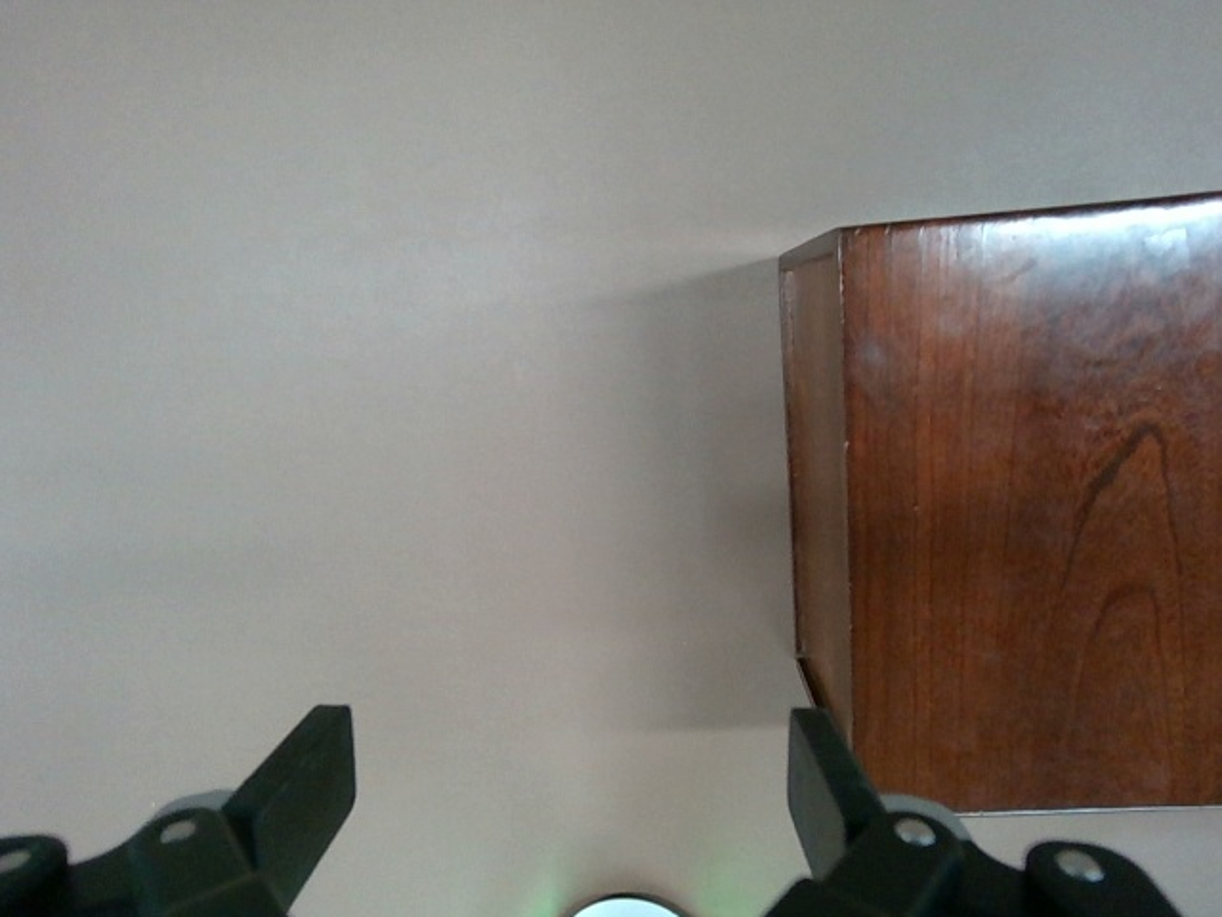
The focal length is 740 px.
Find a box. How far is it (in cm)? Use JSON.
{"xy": [1032, 516], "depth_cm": 40.3}
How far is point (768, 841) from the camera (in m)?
0.695
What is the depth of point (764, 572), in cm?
64.3
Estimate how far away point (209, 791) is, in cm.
72.1
